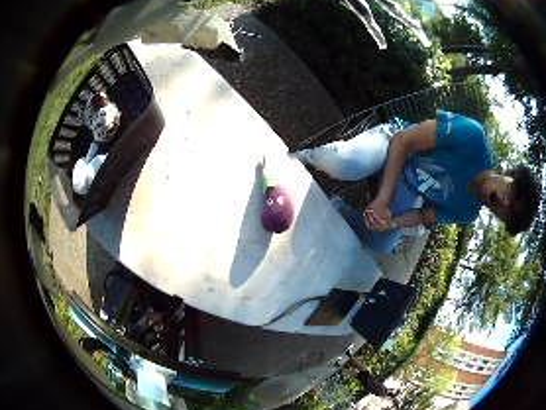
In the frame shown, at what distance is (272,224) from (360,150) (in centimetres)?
36.3

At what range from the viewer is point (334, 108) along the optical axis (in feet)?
3.46

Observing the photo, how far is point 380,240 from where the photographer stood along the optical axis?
640 mm

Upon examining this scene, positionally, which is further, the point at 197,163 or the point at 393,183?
the point at 393,183

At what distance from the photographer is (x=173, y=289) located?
37.1cm

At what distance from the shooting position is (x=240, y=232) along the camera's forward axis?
42.2 cm

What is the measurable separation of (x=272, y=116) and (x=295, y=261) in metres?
0.88

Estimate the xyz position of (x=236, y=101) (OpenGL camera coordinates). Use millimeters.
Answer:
(-110, 288, -354)

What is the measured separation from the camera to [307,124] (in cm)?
98.4

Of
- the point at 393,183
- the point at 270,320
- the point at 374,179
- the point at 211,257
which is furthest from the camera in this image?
the point at 374,179

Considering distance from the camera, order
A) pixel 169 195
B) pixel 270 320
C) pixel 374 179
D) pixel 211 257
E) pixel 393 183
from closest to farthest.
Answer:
pixel 169 195, pixel 211 257, pixel 393 183, pixel 270 320, pixel 374 179

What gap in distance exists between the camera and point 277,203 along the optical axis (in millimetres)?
368

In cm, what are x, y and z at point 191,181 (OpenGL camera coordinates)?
(-20.7, 5.7, -34.9)

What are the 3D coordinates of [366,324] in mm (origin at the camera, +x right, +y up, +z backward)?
(586, -817, -684)

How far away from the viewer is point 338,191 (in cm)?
120.3

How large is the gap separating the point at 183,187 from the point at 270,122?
2.491ft

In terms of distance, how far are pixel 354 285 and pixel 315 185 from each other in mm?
660

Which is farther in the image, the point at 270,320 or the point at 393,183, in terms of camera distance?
the point at 270,320

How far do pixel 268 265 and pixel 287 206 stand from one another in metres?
0.23

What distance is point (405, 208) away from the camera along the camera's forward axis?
0.56m

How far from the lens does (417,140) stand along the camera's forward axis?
340 mm

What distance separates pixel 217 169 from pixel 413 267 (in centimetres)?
455.0

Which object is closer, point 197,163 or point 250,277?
point 197,163
